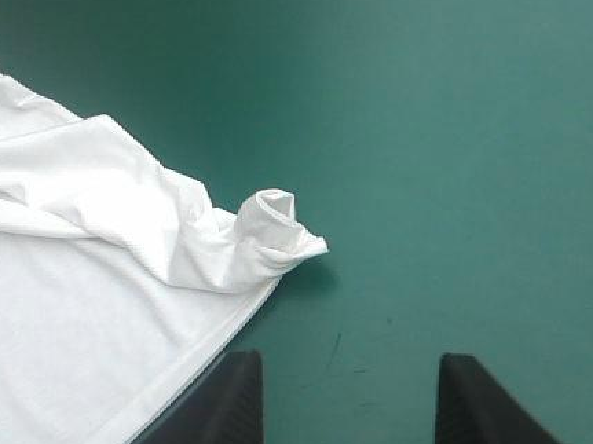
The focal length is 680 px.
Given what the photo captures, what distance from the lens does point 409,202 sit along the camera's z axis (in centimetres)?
47.9

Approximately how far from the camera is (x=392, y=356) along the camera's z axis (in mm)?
438

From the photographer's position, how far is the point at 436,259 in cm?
45.9

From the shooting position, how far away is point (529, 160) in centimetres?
47.7

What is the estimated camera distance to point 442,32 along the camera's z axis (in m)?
0.533

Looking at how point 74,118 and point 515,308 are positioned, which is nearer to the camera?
point 515,308

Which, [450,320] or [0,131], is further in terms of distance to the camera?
[0,131]

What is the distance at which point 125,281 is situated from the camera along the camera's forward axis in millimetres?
488

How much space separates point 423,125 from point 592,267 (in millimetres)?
157

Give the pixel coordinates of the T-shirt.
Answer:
[25, 297]

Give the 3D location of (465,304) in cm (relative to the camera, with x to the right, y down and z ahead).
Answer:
(11.2, 5.5, 44.4)

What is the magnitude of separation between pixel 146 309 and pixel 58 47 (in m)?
0.254

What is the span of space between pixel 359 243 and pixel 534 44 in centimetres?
21.0

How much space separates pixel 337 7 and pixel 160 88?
159mm

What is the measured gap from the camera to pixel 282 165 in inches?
19.99

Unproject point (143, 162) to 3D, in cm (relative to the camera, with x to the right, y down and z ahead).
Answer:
(-11.5, -4.5, 52.2)

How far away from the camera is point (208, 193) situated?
1.661 feet
